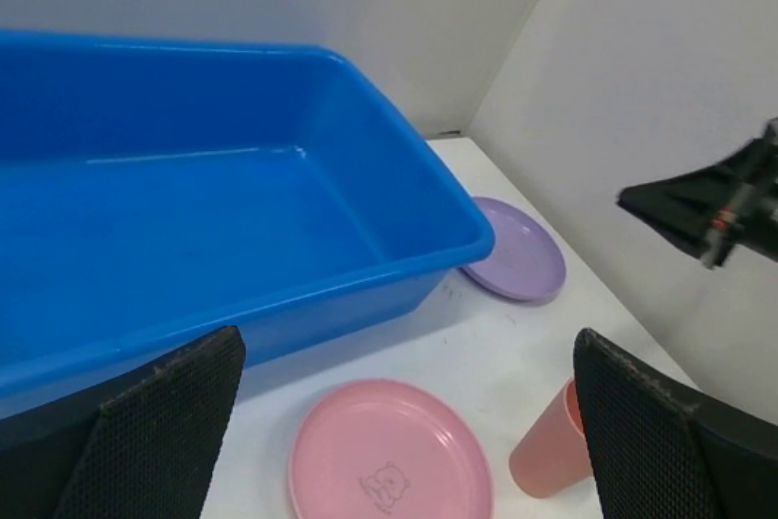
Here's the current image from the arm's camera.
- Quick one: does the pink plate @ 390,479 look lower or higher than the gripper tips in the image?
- lower
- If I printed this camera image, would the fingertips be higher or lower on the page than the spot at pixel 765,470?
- higher
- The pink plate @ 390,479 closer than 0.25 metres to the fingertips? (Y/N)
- N
